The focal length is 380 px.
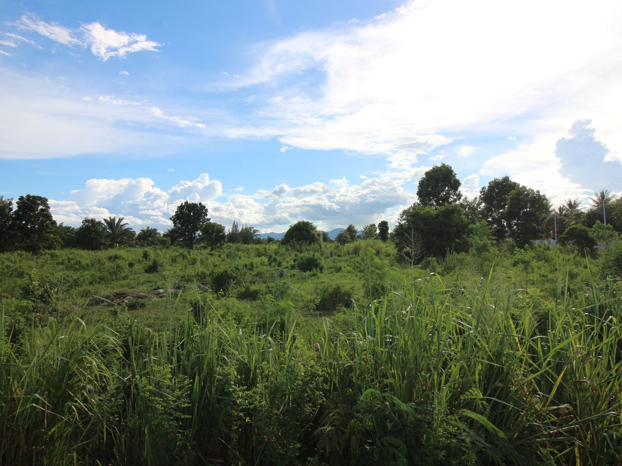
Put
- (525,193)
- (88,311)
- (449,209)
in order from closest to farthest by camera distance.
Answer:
1. (88,311)
2. (449,209)
3. (525,193)

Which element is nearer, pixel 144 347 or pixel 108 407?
pixel 108 407

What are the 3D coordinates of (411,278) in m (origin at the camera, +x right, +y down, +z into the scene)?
(0.80, 0.36, 3.02)

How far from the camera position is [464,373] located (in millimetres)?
2072

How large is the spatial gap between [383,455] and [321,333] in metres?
1.55

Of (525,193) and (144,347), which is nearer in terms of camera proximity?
(144,347)

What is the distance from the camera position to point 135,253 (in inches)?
619

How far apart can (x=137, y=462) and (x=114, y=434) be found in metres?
0.36

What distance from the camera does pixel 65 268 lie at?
42.1 ft

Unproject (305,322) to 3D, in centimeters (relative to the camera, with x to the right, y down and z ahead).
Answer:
(-6, 112, 475)

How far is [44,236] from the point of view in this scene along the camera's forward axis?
19.0 metres

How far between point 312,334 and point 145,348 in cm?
128

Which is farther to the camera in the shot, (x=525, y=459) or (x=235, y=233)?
(x=235, y=233)

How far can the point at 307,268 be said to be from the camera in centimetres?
1246

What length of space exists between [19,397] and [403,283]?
99.1 inches

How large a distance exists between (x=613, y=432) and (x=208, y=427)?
2.00 meters

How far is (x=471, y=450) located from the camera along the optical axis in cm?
159

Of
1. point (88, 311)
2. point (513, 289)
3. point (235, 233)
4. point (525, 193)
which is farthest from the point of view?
point (235, 233)

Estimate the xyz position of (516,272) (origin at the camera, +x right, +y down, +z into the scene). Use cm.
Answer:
(242, 47, 445)

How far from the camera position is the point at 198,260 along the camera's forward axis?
1457 centimetres

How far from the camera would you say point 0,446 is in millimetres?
1983

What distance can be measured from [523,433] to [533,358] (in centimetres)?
80

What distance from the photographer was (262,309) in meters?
4.22
